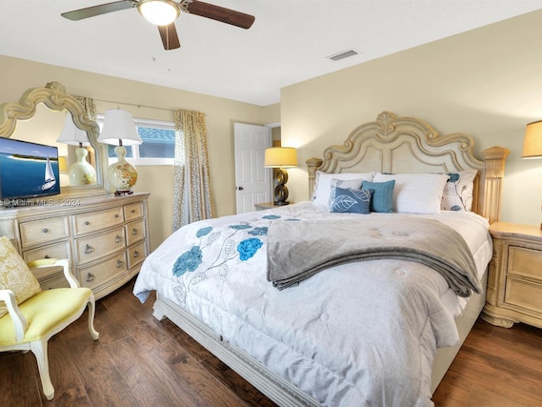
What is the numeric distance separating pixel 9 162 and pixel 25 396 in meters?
1.63

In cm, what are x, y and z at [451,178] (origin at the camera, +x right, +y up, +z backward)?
(167, 23, -262)

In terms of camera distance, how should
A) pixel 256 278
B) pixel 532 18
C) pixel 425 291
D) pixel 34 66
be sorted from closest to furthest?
pixel 425 291 → pixel 256 278 → pixel 532 18 → pixel 34 66

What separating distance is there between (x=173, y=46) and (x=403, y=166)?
2.48 meters

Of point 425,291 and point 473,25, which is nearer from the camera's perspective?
point 425,291

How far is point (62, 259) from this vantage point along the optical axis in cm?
212

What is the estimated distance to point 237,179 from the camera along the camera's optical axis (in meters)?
4.79

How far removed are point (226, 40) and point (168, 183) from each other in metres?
2.17

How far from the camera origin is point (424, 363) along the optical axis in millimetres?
999

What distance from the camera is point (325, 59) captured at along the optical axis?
316cm

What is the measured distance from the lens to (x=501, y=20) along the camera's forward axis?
2451 mm

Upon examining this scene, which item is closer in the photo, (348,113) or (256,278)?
(256,278)

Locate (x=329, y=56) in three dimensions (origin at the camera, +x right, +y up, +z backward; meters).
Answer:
(0.64, 1.61, -3.08)

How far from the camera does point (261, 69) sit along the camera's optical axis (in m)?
3.33

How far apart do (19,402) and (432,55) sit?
13.7 feet

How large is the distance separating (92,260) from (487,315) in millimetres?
3386

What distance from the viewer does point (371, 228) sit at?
63.2 inches

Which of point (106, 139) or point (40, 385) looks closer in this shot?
point (40, 385)

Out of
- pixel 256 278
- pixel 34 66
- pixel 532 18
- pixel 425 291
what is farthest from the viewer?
pixel 34 66

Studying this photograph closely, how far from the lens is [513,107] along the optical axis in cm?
246

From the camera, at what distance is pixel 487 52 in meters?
2.55

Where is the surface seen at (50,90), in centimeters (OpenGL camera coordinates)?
(-209, 107, -257)

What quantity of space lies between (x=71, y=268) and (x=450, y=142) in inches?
145
